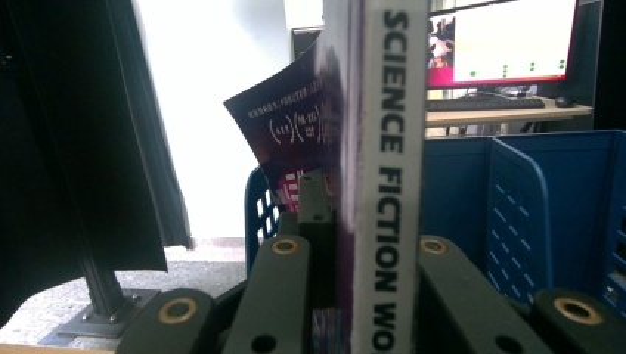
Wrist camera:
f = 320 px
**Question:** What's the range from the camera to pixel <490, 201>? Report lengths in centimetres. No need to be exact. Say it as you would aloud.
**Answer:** twenty-four centimetres

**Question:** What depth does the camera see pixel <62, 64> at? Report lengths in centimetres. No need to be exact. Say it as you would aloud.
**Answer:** one hundred eighteen centimetres

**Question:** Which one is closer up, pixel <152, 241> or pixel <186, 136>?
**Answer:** pixel <152, 241>

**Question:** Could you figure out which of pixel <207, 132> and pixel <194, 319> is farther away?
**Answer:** pixel <207, 132>

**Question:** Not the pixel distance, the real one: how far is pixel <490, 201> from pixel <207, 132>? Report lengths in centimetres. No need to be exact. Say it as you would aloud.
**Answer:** one hundred sixty-four centimetres

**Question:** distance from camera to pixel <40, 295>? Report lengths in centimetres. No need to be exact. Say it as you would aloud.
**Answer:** one hundred fifty-four centimetres

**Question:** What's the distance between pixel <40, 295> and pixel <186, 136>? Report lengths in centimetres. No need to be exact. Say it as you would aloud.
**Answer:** one hundred three centimetres

